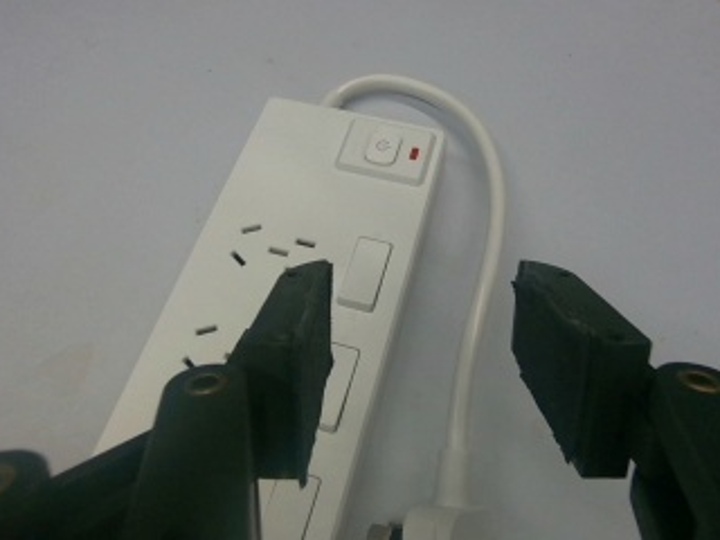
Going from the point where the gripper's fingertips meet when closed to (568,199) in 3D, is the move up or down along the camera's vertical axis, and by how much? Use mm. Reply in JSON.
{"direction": "up", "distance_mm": 39}

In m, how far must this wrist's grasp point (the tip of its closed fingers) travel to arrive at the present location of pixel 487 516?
0.091

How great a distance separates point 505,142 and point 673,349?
0.119 metres

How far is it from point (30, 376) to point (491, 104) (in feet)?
0.797

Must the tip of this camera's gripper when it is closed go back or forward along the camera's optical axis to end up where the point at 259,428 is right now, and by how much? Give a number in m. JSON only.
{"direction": "back", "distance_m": 0.036}

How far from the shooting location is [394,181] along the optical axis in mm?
202

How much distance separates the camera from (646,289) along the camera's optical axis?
7.92 inches

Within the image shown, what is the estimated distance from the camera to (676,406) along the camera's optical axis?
0.061 metres

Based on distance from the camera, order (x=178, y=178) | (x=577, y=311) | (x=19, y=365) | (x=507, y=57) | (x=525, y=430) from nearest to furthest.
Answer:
1. (x=577, y=311)
2. (x=525, y=430)
3. (x=19, y=365)
4. (x=178, y=178)
5. (x=507, y=57)

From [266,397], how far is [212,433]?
0.046 ft

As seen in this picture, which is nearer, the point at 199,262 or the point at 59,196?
the point at 199,262

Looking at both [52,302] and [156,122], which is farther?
[156,122]

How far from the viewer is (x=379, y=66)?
26.4 centimetres

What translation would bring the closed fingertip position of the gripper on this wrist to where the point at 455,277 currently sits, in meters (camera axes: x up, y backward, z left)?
(0.003, -0.097, -0.027)

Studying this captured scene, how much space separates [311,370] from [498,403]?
0.126m

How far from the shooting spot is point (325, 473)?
15.7 centimetres

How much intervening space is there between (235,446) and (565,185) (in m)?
0.209

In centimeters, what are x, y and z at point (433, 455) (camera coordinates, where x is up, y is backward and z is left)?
(-6.9, -17.9, -2.7)

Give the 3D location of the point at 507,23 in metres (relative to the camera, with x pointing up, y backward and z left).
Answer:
(0.140, -0.272, -0.084)

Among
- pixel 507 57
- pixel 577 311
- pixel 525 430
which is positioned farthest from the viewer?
pixel 507 57

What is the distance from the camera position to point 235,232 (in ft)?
0.648

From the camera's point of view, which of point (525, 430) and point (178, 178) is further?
point (178, 178)

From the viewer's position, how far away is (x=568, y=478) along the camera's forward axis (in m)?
0.173

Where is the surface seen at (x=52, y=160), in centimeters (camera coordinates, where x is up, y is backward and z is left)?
(5.5, -25.1, 15.4)

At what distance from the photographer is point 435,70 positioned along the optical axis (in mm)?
261

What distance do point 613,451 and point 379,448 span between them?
0.120 m

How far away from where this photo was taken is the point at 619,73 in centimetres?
25.1
